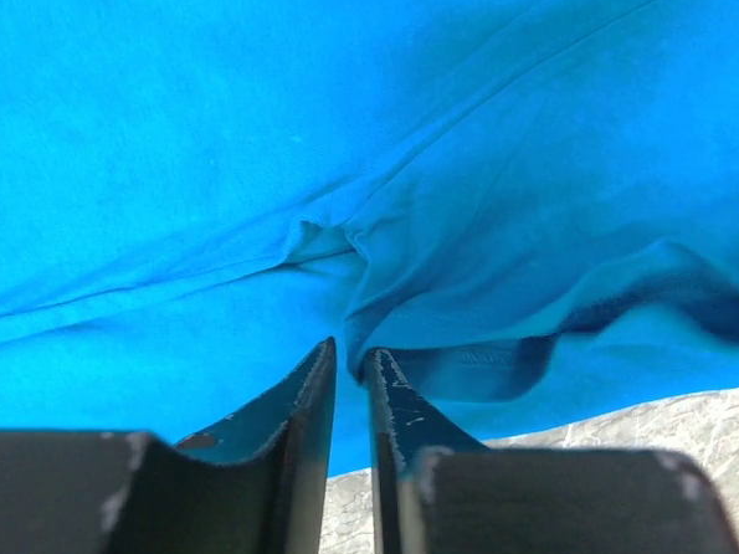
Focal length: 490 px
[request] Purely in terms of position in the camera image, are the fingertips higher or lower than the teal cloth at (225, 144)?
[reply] Lower.
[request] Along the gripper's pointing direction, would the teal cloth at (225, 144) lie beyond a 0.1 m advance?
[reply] No.
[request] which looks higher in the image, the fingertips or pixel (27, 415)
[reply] The fingertips.
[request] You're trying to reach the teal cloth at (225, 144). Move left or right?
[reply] Left.
